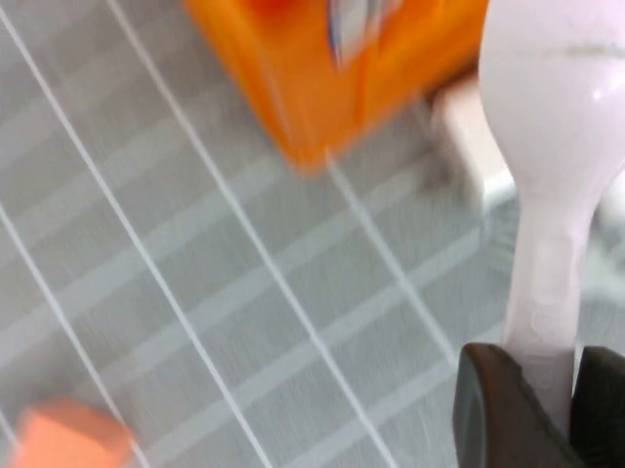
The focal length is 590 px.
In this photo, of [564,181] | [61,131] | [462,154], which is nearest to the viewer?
[564,181]

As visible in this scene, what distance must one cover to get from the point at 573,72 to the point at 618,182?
0.614 feet

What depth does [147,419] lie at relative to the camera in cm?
28.1

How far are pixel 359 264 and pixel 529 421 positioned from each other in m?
0.20

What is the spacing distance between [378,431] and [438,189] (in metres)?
0.12

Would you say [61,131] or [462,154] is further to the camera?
[61,131]

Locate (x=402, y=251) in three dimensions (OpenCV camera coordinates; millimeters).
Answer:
(45, 4, 282)

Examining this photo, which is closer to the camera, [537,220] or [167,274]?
[537,220]

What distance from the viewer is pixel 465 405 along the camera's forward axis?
0.358 feet

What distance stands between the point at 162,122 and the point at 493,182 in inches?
6.30

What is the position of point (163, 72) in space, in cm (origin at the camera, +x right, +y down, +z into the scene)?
(-7.2, -8.4, 29.4)

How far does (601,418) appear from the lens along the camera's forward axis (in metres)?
0.10

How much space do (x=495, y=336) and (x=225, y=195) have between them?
0.476ft

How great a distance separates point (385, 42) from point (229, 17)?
59 mm

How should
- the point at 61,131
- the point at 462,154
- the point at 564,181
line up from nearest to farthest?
the point at 564,181, the point at 462,154, the point at 61,131

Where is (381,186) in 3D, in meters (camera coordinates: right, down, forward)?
(0.035, -0.027, 0.285)

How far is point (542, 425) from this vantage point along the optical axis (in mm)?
82

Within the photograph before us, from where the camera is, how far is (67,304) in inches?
11.34

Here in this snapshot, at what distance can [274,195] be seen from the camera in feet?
0.94

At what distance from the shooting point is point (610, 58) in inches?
4.00

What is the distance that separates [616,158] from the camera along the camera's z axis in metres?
0.11

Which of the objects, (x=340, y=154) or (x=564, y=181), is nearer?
(x=564, y=181)

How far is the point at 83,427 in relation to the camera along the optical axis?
0.26 m
